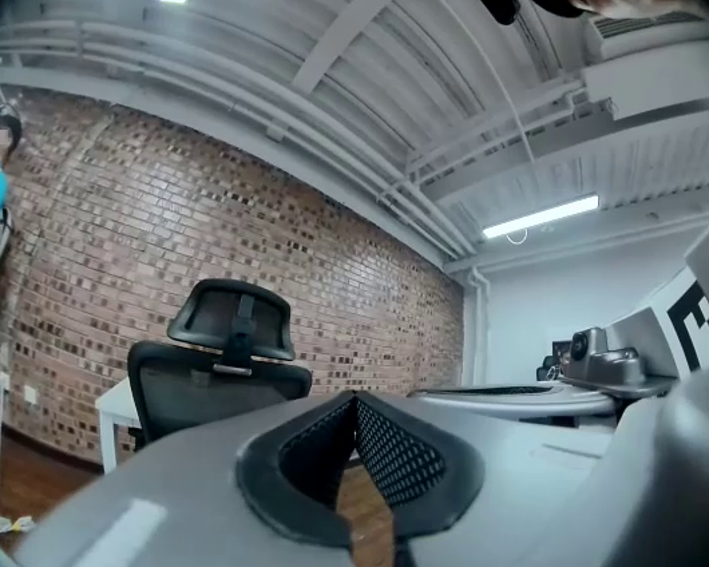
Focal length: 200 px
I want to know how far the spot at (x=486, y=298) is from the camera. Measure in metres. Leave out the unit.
2.85
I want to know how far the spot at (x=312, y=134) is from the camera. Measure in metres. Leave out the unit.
1.33
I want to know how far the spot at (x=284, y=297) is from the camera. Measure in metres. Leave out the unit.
1.37
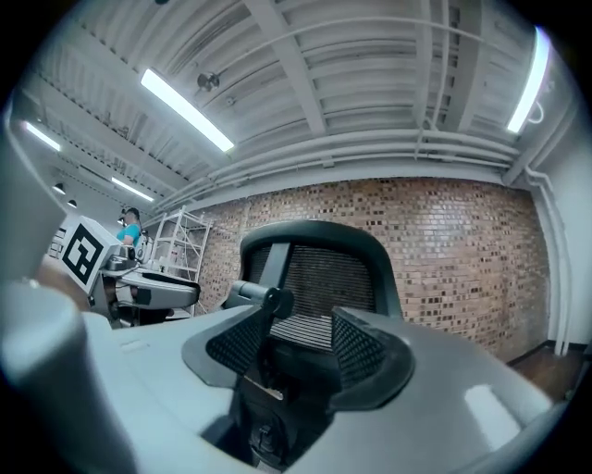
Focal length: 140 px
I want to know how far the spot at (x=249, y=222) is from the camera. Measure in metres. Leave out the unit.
2.03
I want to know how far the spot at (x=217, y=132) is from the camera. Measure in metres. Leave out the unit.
1.14
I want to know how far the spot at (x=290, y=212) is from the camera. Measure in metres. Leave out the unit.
1.81
